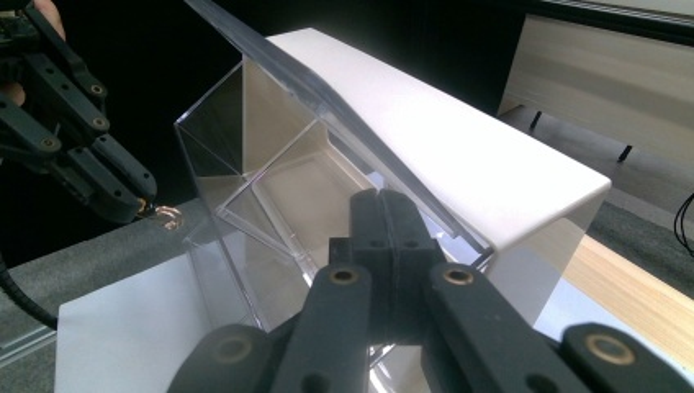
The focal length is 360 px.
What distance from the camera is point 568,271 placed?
0.425 m

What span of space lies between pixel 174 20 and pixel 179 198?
651 mm

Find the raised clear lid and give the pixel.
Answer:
(328,90)

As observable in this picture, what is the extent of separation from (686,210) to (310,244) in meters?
1.663

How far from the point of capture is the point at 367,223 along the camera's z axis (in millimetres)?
91

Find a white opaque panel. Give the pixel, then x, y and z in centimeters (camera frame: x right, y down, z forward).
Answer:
[459, 130], at (5.4, -3.2, 17.2)

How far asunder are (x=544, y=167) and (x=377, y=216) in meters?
0.090

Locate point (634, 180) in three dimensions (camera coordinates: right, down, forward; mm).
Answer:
(1220, -65, 1496)

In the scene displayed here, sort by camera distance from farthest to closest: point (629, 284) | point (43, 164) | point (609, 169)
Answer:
1. point (609, 169)
2. point (629, 284)
3. point (43, 164)

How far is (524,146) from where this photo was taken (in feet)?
0.515

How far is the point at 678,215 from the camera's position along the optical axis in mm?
1300

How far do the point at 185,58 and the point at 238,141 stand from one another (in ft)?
2.998

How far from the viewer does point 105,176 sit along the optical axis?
17.0cm

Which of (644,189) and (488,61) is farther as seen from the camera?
(644,189)

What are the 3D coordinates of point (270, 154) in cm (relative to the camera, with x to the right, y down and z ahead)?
(-7.8, -4.3, 36.8)

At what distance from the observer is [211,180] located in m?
0.304

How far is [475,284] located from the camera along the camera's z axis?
0.221 feet

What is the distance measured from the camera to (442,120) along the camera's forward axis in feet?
0.587

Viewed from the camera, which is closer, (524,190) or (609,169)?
(524,190)
